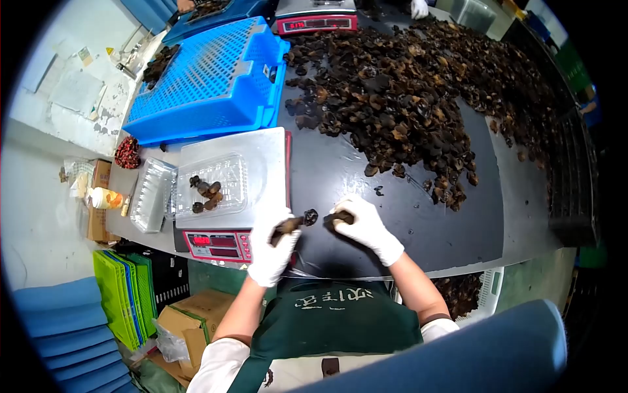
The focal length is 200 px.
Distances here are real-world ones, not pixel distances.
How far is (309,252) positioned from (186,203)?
327mm

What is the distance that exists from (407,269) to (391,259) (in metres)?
0.041

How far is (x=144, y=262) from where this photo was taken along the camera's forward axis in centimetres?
95.3

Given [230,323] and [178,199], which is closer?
[230,323]

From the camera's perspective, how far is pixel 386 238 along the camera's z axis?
0.366m

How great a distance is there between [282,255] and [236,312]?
150 mm

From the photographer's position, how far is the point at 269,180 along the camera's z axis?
405 millimetres

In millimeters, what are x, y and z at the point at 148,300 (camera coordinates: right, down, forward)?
(-1011, 646, 857)

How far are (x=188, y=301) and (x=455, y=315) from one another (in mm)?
1485

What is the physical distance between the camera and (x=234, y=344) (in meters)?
0.252

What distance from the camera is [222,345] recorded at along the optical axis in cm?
24.7

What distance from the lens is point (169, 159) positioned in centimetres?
58.7

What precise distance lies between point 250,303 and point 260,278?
53 millimetres

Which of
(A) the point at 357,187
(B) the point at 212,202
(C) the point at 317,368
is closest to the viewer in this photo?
(C) the point at 317,368

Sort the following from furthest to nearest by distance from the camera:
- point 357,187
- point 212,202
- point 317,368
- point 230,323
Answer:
point 357,187, point 212,202, point 230,323, point 317,368

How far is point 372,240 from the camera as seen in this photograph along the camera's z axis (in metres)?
0.364

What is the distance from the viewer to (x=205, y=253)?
1.542 feet

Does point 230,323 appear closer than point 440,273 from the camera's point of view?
Yes

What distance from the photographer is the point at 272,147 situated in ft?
1.363

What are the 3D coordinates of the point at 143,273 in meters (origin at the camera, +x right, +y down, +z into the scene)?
(-1.028, 0.465, 0.885)

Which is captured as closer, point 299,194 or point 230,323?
point 230,323

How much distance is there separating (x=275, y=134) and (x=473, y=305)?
1210mm

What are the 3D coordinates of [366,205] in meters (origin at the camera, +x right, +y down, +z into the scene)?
(0.119, 0.013, 0.390)
